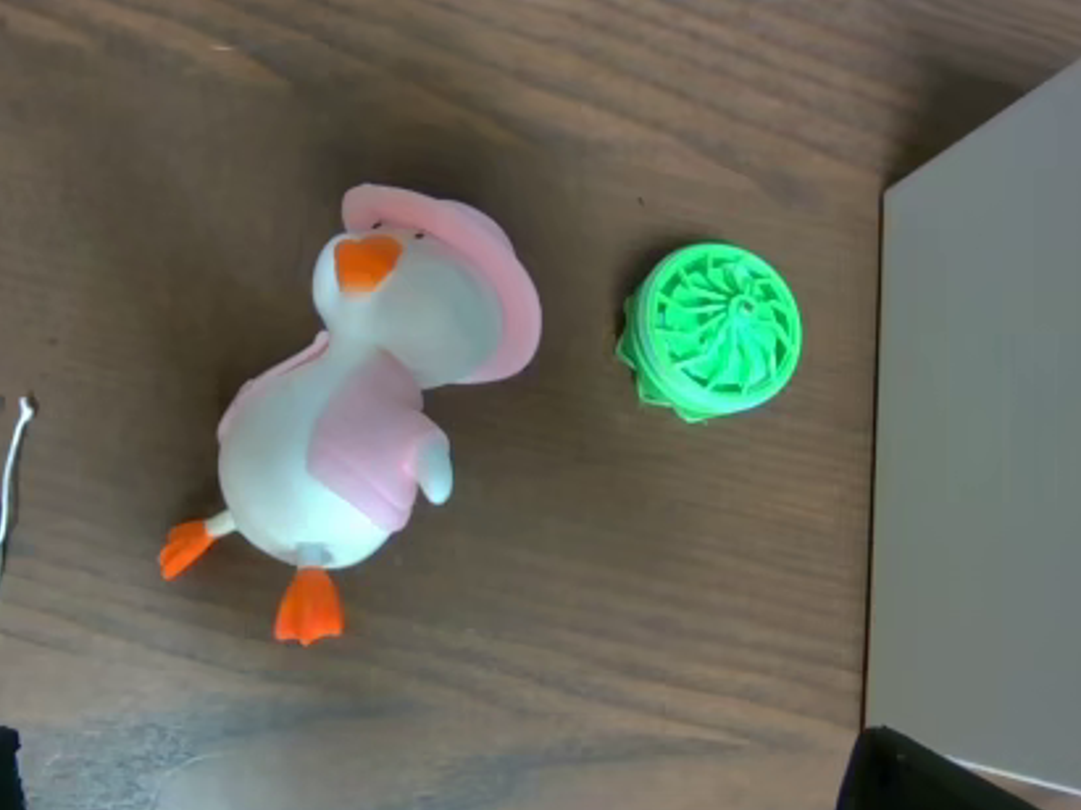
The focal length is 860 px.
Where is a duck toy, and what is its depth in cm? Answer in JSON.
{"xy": [335, 448], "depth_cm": 20.5}
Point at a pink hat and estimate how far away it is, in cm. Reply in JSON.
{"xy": [374, 203], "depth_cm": 22.4}
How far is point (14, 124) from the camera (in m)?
0.254
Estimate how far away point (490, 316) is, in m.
0.226
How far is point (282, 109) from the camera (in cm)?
26.8
